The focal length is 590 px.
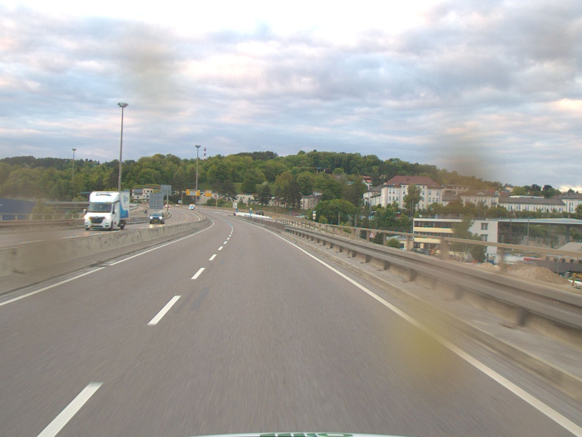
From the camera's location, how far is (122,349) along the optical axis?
267 inches

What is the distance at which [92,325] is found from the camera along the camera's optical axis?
27.0 feet

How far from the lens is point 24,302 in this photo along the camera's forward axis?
10.2 metres

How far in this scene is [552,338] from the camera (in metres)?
6.84

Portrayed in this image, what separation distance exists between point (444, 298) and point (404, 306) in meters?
0.68

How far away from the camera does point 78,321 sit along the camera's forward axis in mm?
8422

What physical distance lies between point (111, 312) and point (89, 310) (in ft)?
1.60

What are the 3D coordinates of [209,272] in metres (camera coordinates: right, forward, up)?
(-2.22, 15.90, -1.40)

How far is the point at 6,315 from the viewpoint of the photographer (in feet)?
29.3

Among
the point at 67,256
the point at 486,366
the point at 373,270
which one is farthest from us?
the point at 67,256

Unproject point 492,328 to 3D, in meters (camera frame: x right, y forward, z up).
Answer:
(2.50, 7.36, -1.30)

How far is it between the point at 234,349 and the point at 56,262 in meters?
10.8

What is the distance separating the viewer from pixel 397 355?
6.64 meters

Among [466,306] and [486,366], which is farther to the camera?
[466,306]

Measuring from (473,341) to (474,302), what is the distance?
2.11 m

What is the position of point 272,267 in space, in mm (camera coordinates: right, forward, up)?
(-551, 17872, -1419)

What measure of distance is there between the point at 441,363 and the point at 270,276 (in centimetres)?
907

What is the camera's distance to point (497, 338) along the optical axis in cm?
695

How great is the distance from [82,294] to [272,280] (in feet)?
15.2

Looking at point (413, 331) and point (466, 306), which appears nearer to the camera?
point (413, 331)

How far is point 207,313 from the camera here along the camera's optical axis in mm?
9390

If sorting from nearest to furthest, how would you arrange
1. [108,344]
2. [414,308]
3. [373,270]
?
[108,344] < [414,308] < [373,270]
